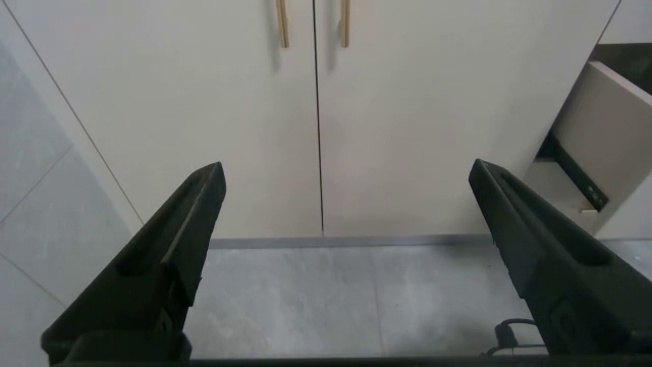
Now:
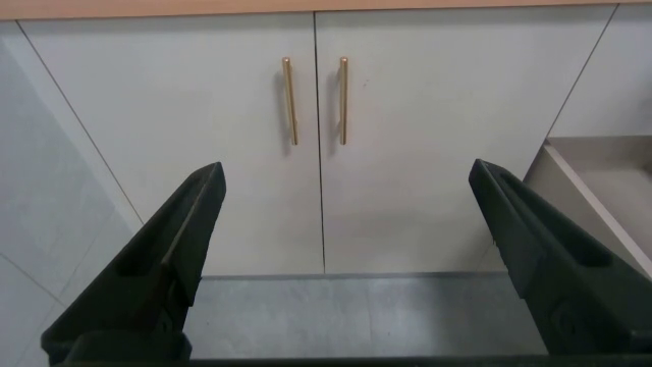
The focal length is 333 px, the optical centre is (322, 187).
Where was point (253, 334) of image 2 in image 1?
[241, 306]
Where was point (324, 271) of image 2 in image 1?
[323, 235]
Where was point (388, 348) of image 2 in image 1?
[396, 320]
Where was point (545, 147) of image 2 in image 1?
[591, 63]
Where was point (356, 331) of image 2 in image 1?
[359, 303]
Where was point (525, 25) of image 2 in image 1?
out of view
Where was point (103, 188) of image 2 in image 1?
[58, 119]
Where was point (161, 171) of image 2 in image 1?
[126, 95]
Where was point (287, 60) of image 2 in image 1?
out of view
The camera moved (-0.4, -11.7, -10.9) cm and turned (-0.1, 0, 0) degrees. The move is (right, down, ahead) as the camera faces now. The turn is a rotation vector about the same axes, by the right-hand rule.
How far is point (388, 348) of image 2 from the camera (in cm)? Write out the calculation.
Same point in image 1: (396, 320)
Lens distortion: small
Without the rotation = (396, 320) rotated by (0.1, 0, 0) degrees = (396, 319)
Parallax in y = 319 - 348 = -29 px
Pixels from centre = 319 - 187 = 132 px
Depth = (focal length × move down - pixels from centre × move ahead) / parallax = (333 × (-11.7) - 132 × (-10.9)) / (-29) = (-3896.1 - (-1438.8)) / (-29) = -2457.3 / (-29) = 84.7 cm
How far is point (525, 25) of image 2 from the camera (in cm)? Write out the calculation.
Same point in image 1: out of view, so can't triangulate
Depth by eye ≈ 44.3 cm
